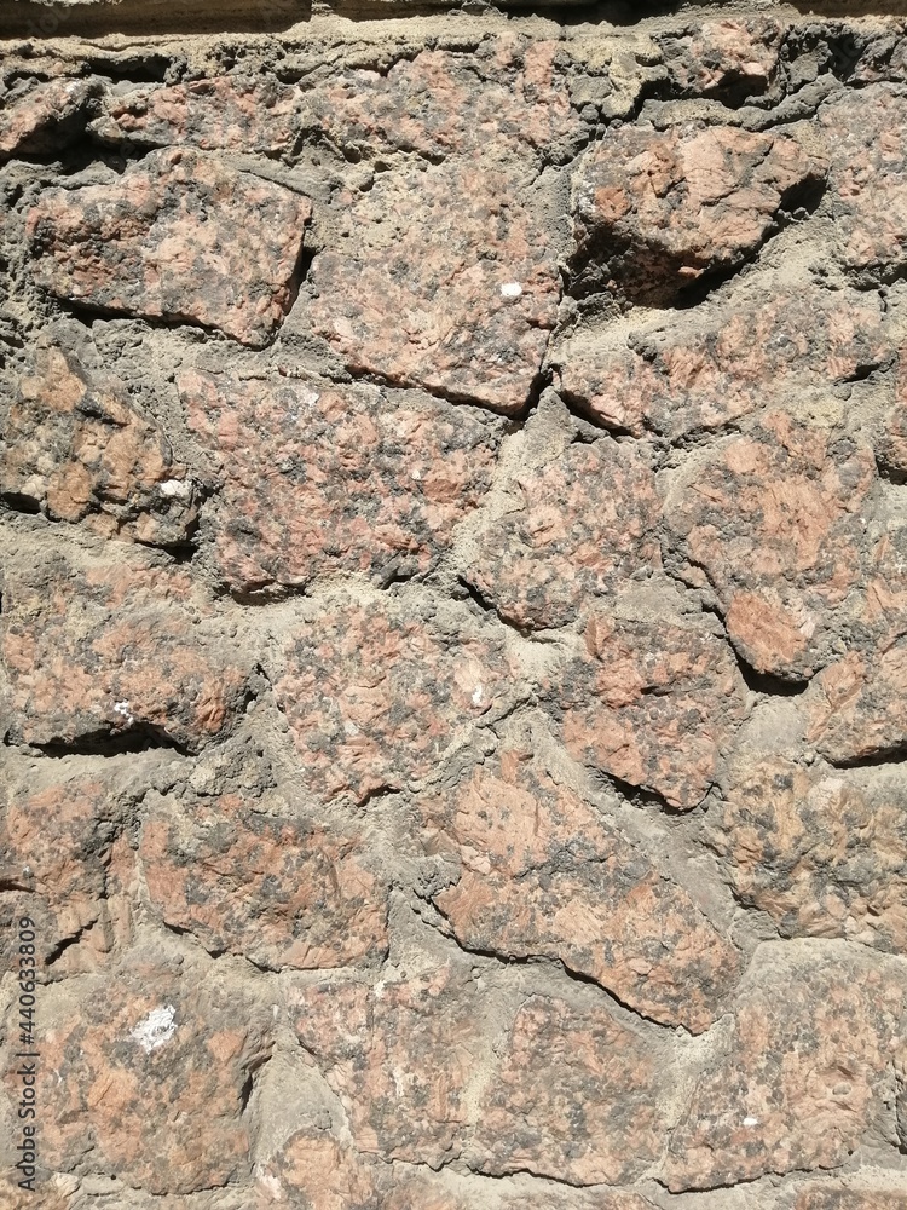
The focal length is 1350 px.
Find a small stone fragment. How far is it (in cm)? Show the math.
Pixel: (333, 477)
Edge pixels: (217, 465), (485, 489)
Size in pixels = √((485 - 217)² + (489 - 465)²) = 269 px
Physical size ≈ 21.0 cm
Depth = focal length · physical size / size in pixels = 1350 · 21.0 / 269 = 105.4 cm
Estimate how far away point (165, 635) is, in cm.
105.9
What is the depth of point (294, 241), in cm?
104.0
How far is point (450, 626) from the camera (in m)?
1.06
